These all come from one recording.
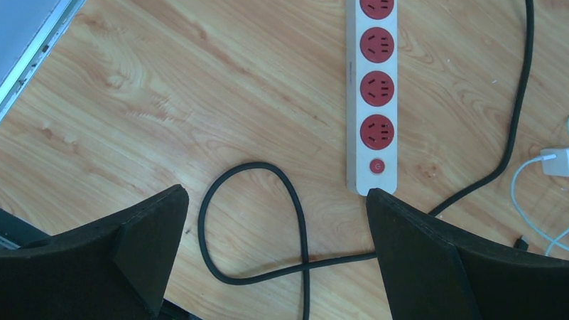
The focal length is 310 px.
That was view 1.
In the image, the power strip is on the right.
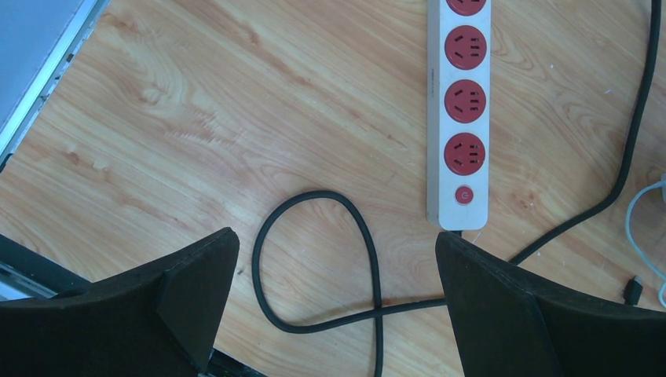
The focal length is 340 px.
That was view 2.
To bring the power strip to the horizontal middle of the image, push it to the left.
